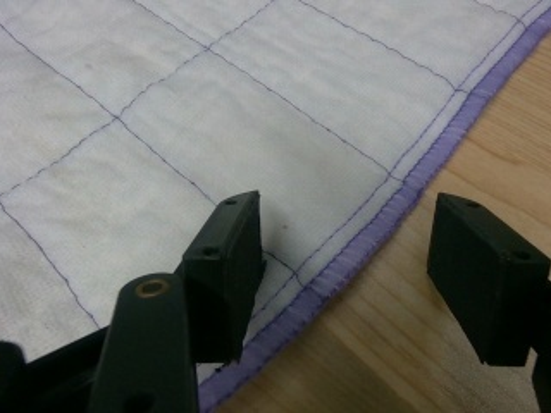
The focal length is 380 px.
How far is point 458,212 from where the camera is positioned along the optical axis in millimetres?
80

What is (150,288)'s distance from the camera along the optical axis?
0.068m

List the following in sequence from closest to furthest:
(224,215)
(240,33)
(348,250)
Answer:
1. (224,215)
2. (348,250)
3. (240,33)

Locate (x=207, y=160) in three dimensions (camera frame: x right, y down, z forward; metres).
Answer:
(-0.023, -0.016, 0.133)

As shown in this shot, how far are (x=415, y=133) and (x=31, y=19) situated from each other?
0.176 meters

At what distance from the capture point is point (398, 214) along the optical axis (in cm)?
11.6

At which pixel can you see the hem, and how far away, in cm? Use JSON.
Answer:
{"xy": [393, 210], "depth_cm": 11.7}

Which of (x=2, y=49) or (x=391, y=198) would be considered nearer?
(x=391, y=198)

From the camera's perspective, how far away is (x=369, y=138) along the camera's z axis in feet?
0.430

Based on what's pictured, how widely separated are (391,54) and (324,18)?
3.6 cm

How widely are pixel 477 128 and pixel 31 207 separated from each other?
0.513 feet

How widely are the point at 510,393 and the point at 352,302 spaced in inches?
1.83

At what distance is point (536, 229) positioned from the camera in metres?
0.110

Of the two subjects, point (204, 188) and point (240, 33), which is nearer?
point (204, 188)

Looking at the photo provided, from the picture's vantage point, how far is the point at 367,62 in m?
0.148

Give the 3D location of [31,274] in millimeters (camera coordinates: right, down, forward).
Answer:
(-73, 21, 120)

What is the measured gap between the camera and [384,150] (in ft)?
0.420

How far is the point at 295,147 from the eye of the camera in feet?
0.433
